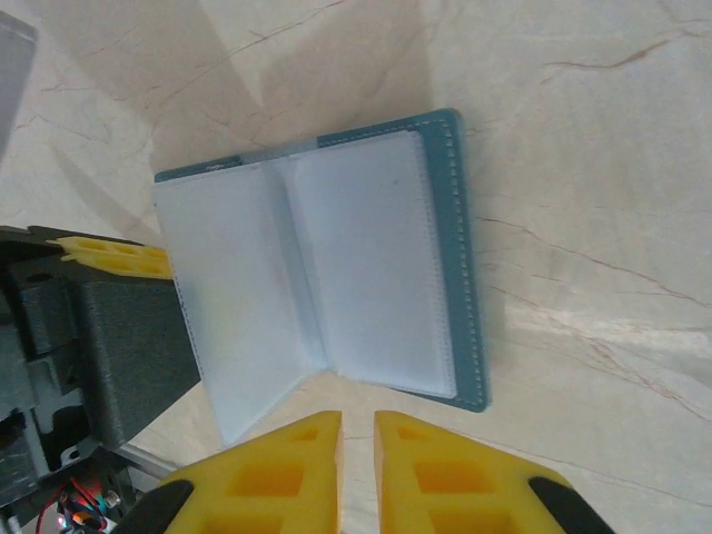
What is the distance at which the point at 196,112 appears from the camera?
19.5 cm

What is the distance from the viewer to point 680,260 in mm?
129

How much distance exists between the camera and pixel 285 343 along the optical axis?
0.576 feet

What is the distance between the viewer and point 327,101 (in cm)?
16.4

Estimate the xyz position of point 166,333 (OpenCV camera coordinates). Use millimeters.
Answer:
(-59, 21, 139)

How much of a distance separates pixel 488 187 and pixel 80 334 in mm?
134

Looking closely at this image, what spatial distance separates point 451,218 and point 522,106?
4.1 centimetres

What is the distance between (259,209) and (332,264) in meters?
0.034

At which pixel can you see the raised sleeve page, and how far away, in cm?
(223, 300), 14.4 cm

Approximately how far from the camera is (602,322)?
0.145 meters

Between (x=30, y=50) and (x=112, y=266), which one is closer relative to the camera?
(x=112, y=266)

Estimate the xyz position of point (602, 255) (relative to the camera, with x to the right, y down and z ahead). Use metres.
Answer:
(0.080, -0.004, 0.138)

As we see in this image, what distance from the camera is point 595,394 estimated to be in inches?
6.05

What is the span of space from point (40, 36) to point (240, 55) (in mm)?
132

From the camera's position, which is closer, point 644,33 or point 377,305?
point 644,33

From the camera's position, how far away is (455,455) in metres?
0.070

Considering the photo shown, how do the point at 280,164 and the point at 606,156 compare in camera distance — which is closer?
the point at 606,156

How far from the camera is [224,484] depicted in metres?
0.064
